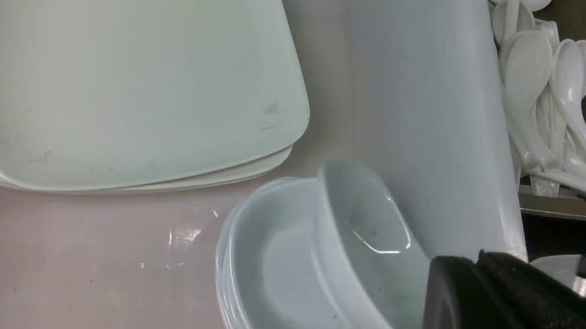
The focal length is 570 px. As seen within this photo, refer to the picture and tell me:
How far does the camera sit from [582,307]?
101mm

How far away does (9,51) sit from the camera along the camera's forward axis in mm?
390

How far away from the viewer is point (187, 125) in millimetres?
420

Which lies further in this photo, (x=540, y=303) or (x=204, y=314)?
(x=204, y=314)

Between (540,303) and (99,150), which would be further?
(99,150)

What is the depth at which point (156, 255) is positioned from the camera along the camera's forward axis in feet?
1.348

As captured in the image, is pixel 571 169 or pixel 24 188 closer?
pixel 24 188

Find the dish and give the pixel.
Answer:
[357,233]

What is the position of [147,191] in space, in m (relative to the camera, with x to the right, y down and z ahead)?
(-0.103, 0.019, 0.396)

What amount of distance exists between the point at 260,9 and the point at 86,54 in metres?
0.142

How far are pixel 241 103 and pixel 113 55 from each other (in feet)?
0.338

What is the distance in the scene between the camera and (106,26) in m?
0.424

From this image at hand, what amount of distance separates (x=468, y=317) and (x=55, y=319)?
0.344 metres

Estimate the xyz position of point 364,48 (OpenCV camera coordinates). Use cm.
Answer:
(6.3, -10.3, 50.6)

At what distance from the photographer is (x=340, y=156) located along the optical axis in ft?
1.624

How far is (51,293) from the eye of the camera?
37.8 cm

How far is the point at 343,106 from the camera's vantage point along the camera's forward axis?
512 mm

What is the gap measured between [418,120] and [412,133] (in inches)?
0.46
